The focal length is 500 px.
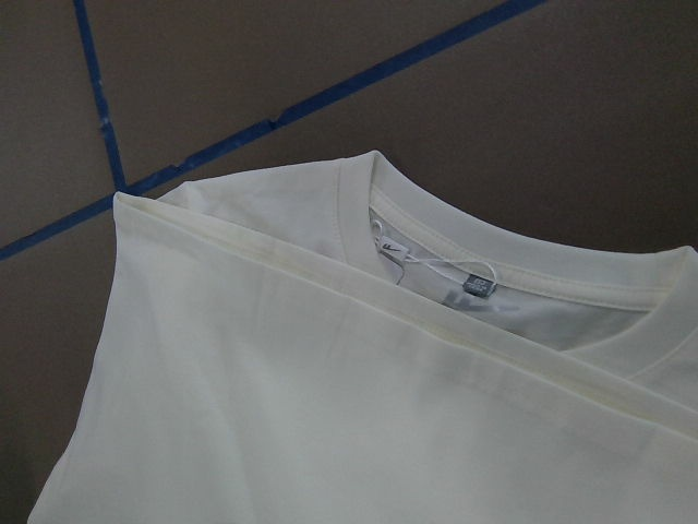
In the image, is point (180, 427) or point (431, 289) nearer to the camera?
point (431, 289)

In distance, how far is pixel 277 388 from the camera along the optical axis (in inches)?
12.01

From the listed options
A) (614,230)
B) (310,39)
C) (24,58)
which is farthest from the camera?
(24,58)

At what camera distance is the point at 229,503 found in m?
0.309

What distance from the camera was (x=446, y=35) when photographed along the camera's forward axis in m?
0.290

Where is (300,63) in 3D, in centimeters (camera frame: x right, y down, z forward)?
(-3.2, -12.6, 32.3)

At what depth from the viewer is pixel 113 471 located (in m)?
0.342

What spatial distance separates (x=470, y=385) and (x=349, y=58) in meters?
0.206

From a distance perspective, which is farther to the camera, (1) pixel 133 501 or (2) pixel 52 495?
(2) pixel 52 495

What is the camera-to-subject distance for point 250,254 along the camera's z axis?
0.309m

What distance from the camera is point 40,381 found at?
38.2 cm

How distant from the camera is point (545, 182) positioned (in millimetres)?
266

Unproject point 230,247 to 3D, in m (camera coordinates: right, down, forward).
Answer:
(-0.075, -0.008, 0.314)

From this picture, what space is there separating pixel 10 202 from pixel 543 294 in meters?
0.408

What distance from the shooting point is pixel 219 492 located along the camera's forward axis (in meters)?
0.313

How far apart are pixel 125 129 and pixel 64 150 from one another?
0.061 meters

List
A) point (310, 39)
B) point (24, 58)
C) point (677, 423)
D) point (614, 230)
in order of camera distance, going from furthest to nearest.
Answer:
point (24, 58) → point (310, 39) → point (614, 230) → point (677, 423)

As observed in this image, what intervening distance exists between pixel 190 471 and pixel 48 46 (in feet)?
1.145

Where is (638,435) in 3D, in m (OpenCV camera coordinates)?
(0.134, 0.081, 0.233)

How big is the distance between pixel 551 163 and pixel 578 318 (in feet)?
0.268

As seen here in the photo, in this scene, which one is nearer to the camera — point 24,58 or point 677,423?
point 677,423

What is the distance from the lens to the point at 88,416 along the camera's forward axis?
0.357 meters

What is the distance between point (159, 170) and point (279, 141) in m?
0.096
